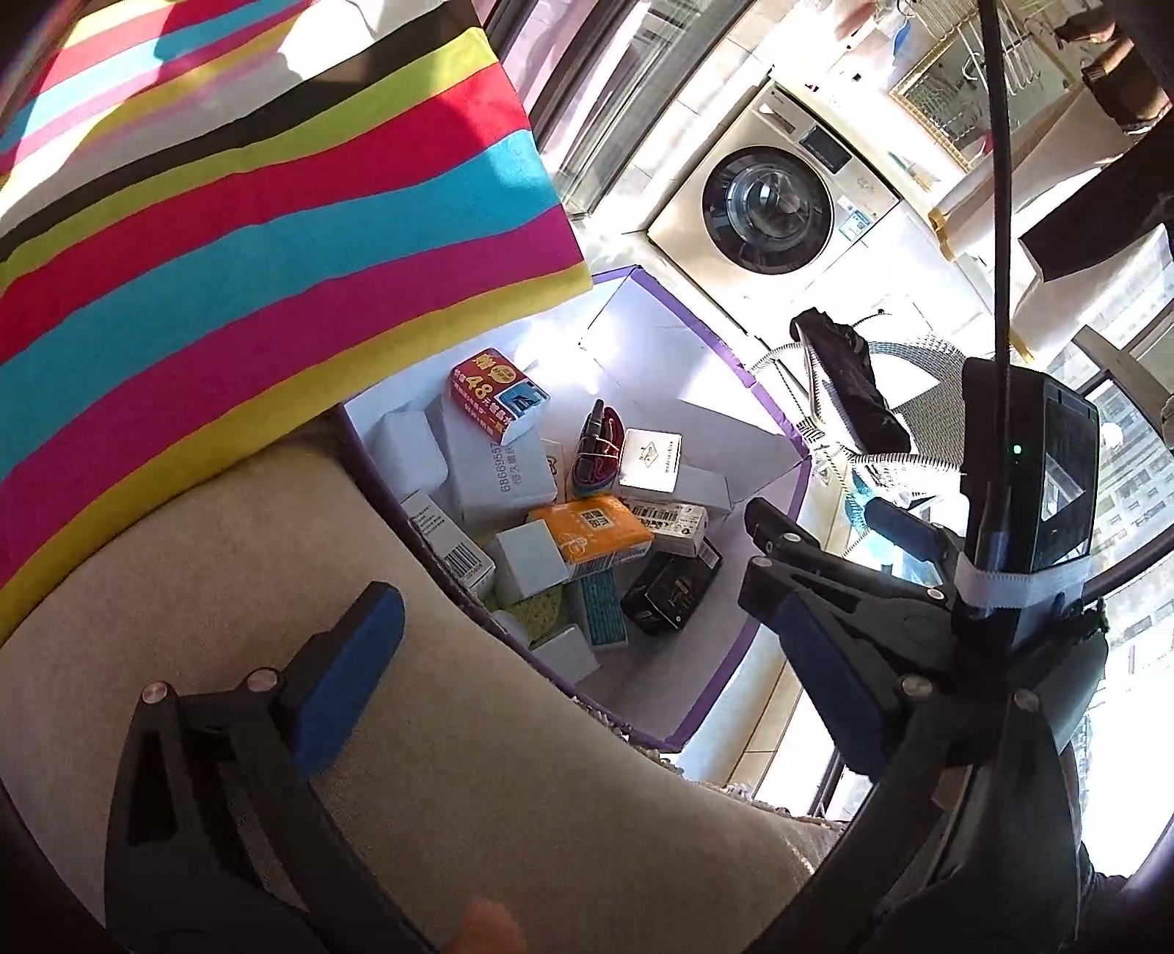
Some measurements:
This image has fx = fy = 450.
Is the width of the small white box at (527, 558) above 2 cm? yes
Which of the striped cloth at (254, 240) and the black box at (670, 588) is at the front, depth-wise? the striped cloth
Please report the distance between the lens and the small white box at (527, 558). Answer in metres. approximately 0.255 m
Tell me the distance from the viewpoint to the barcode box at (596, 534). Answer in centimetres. approximately 28.9 cm
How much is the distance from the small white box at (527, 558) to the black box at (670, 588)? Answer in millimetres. approximately 120 mm
